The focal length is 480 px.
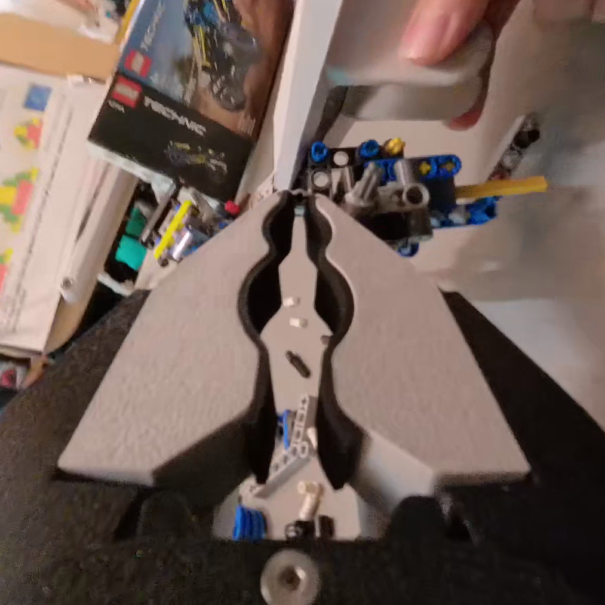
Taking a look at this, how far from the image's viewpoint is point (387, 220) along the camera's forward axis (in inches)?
5.76

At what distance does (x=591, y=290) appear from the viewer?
15.4 centimetres

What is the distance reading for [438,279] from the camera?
21.0 cm

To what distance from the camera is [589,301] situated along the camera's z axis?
154 millimetres

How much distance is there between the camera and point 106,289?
1.787 meters

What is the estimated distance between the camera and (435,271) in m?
0.212

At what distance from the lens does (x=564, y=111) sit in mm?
180

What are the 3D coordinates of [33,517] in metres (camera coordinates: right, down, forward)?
(-0.033, 0.026, 0.062)

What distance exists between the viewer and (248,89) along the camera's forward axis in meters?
0.457

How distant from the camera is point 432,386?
7.9cm
